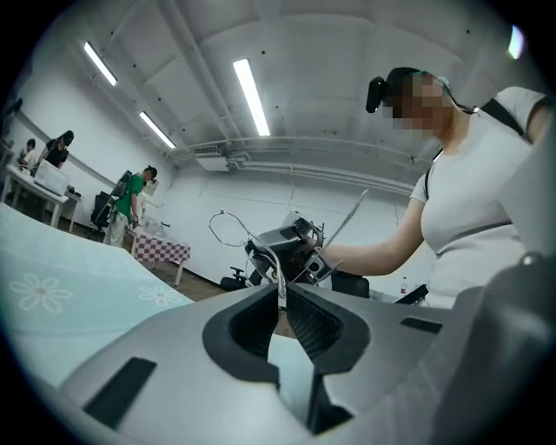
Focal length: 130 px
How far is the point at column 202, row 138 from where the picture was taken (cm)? Roughly 296.7 cm.
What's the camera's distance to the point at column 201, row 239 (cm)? Roughly 300.7 cm.
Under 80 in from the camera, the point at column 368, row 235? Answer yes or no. No.
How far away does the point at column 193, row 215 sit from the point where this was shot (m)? Roughly 3.266 m.
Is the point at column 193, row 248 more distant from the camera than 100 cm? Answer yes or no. Yes.
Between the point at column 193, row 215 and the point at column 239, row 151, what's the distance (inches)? Roughly 84.1 in.
